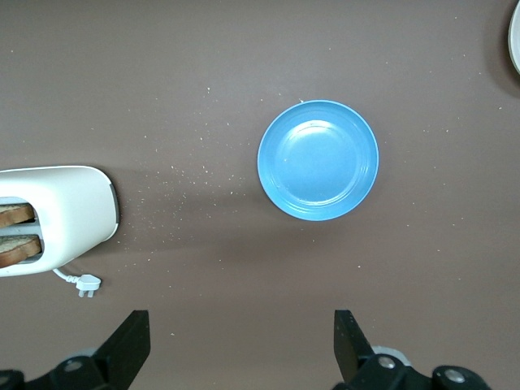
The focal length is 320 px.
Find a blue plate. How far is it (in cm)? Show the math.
Location: (318, 154)
Edge pixels: (257, 160), (378, 160)
Apparent size = 378 - 257 = 121 px
True size: about 19.7 cm
Distance from the camera = focal length * true size / apparent size = 320 * 19.7 / 121 = 52.1 cm
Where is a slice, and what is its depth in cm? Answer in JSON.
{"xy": [17, 248], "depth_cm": 37.4}
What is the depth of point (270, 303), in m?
0.596
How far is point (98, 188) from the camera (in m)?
0.499
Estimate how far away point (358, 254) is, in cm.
57.6
